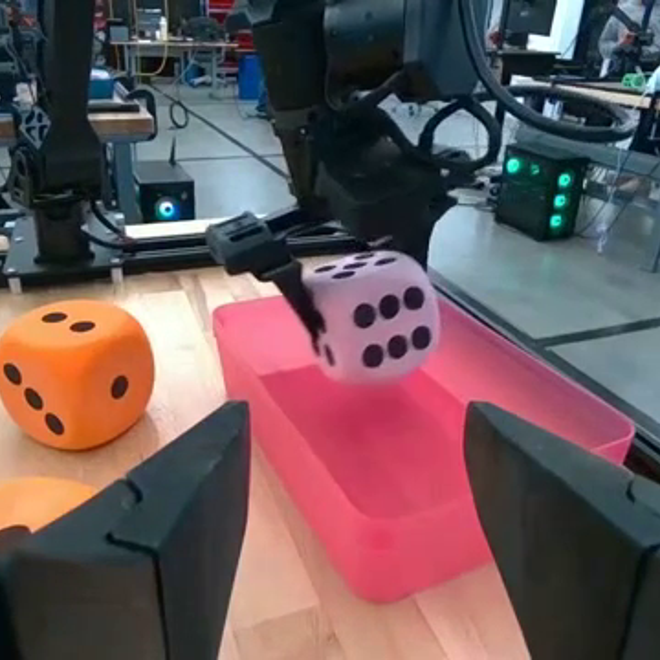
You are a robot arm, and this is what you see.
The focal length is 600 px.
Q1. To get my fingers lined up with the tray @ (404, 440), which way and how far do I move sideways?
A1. right by 5.7 centimeters

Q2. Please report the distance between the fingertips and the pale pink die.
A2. 27.5 centimeters

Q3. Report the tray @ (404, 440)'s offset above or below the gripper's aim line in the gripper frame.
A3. down by 17.4 centimeters

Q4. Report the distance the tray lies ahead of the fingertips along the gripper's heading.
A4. 27.9 centimeters

